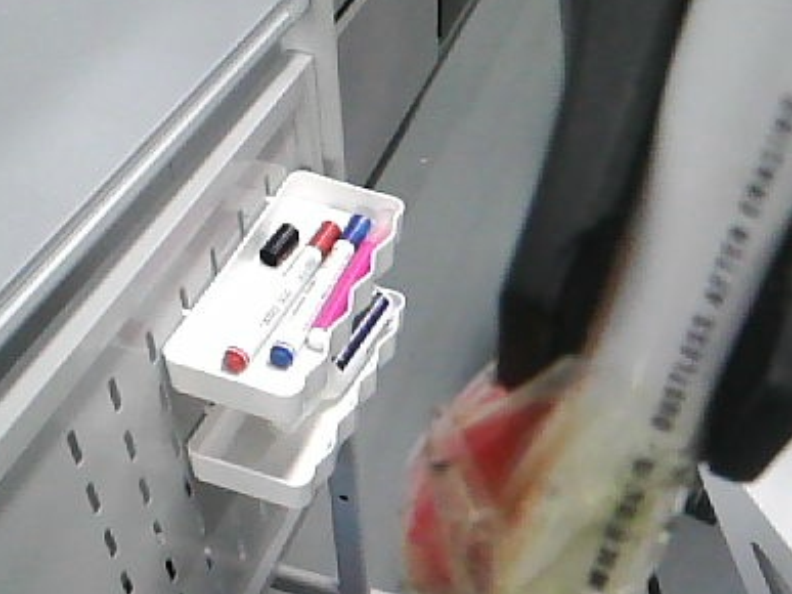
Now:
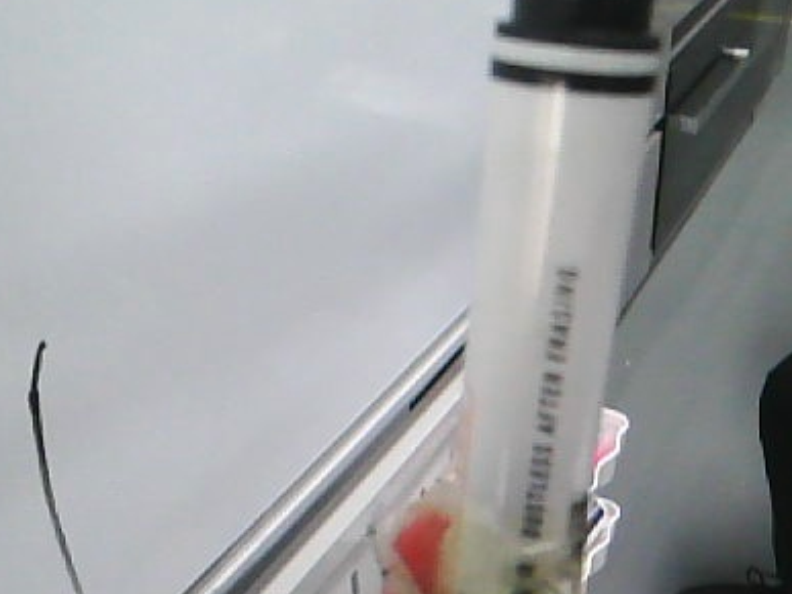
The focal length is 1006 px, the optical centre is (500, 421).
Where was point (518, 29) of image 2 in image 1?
moved
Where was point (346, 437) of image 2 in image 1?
[72, 228]
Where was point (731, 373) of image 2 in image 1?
[528, 166]
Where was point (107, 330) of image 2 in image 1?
out of view
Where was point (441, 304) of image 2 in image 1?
[168, 73]
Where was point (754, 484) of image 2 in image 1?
hidden
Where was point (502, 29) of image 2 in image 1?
out of view
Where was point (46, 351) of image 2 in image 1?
out of view
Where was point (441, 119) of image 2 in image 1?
out of view
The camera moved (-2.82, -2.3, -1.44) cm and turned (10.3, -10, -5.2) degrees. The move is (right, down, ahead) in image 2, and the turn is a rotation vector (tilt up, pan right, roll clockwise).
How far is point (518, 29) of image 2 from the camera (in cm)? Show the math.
Match in image 1: it moved, so can't triangulate
Estimated depth: about 8.6 cm
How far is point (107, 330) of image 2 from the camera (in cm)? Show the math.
Match in image 1: out of view, so can't triangulate
Estimated depth: about 34.1 cm
